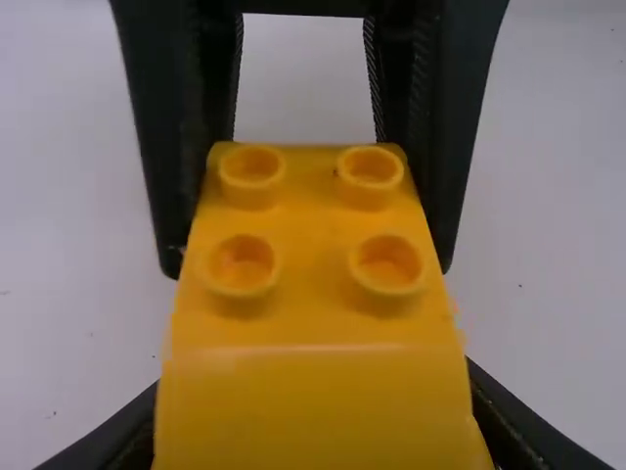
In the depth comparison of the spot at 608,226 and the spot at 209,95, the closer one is the spot at 209,95.
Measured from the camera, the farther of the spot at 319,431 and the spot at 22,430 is the spot at 22,430.
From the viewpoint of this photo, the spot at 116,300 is twelve centimetres away.
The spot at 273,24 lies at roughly twenty-six centimetres from the camera.
